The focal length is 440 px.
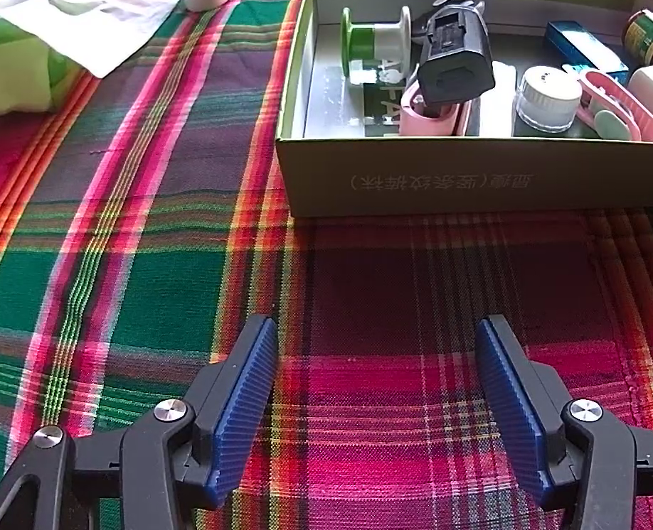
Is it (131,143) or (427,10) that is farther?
(427,10)

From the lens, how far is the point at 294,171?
0.13 meters

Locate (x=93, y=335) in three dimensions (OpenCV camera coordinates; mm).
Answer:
(-81, 26, 136)

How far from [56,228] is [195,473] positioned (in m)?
0.14

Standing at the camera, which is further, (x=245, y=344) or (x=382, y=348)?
(x=382, y=348)

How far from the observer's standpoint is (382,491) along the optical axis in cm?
10.4

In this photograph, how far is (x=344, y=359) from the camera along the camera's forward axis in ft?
0.41

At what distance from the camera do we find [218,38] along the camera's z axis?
0.23 metres

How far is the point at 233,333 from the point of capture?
0.13 metres

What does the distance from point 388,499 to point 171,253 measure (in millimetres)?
108

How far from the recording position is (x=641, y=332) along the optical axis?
11.6 centimetres

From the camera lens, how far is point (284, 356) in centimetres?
12.8

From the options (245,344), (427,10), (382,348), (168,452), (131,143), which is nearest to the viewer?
(168,452)

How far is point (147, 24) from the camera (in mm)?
247

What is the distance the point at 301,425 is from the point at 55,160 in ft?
0.58

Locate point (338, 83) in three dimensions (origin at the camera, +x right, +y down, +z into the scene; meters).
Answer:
(0.004, -0.084, 0.192)

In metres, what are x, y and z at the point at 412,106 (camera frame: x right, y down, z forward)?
(0.032, -0.059, 0.154)

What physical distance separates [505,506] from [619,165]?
113 millimetres

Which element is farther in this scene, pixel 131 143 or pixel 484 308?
pixel 131 143

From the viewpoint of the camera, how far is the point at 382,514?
0.10 m

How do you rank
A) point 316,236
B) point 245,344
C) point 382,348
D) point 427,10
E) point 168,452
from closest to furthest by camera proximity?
1. point 168,452
2. point 245,344
3. point 382,348
4. point 316,236
5. point 427,10

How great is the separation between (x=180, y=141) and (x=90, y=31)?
5.03 inches

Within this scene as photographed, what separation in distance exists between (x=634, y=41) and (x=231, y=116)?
0.23 m
